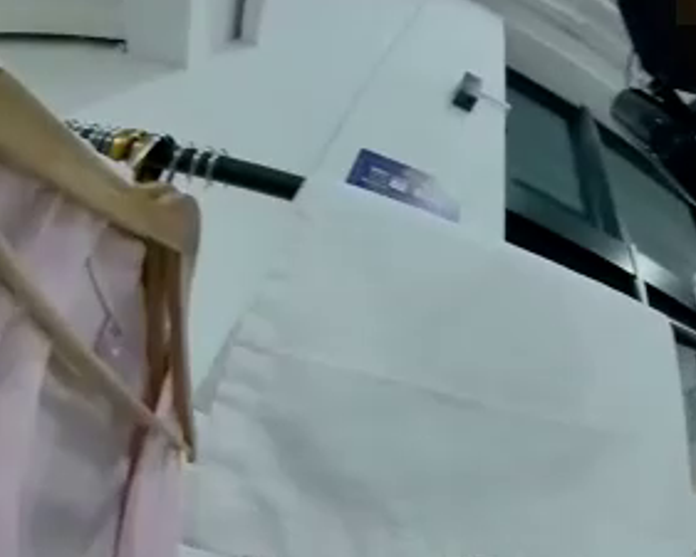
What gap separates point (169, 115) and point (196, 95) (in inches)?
4.79

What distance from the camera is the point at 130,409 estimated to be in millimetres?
276

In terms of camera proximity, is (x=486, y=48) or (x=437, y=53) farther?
(x=486, y=48)

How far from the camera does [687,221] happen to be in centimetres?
282.1

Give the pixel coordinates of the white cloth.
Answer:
[447, 347]

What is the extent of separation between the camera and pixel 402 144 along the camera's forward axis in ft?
3.68

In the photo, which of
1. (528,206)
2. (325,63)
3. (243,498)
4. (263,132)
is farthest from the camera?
(528,206)

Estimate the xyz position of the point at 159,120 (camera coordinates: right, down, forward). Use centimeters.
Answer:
(-49.8, -42.0, 100.2)

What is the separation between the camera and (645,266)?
1.61 metres

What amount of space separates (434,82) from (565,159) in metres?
1.66

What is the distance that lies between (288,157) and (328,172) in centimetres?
10.6

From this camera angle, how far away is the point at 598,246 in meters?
1.57

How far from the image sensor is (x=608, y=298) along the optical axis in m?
0.32

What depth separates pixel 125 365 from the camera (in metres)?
0.26

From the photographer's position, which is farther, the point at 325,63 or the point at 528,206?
the point at 528,206

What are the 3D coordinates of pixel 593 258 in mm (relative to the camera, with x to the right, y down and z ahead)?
(1132, -147, 1552)

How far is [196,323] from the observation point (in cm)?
67.6

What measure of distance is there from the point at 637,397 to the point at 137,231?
410 mm
